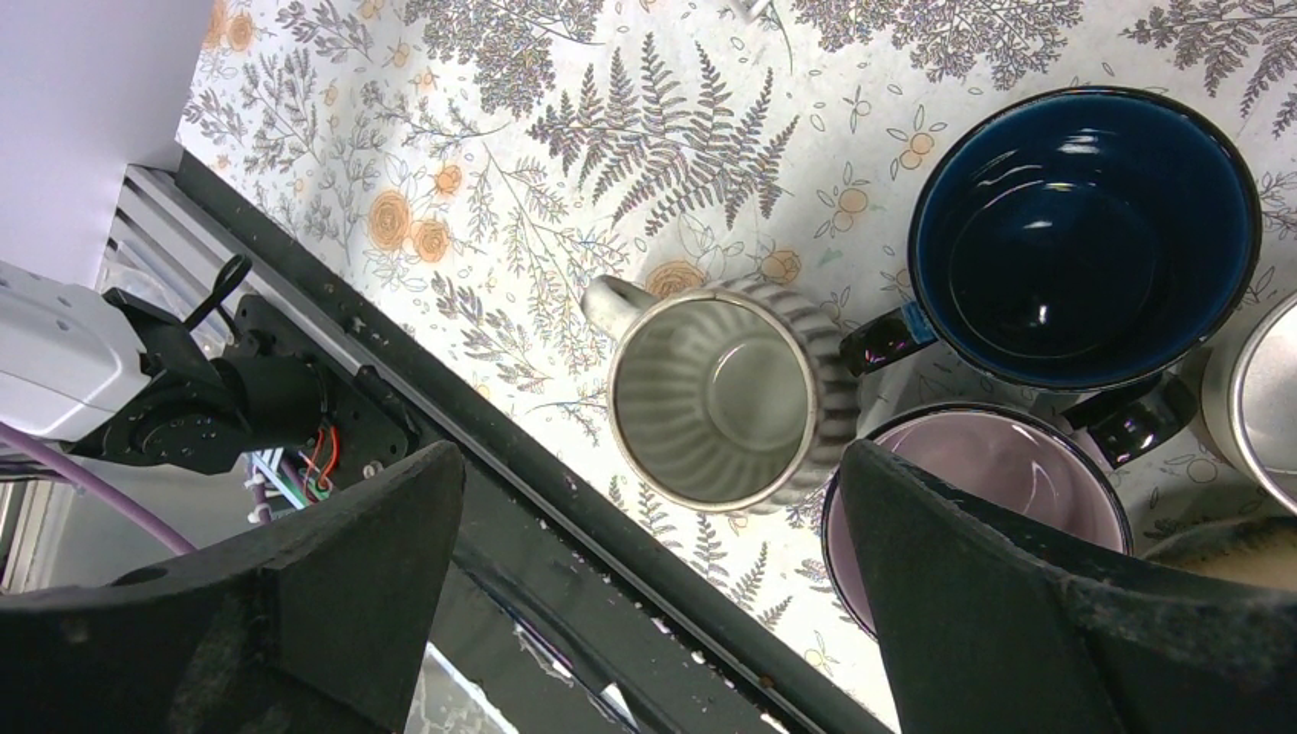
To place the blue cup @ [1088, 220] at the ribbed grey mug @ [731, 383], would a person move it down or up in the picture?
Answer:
Down.
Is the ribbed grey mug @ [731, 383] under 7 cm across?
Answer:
Nope.
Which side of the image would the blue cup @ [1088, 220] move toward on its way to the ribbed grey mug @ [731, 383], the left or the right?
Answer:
Left.
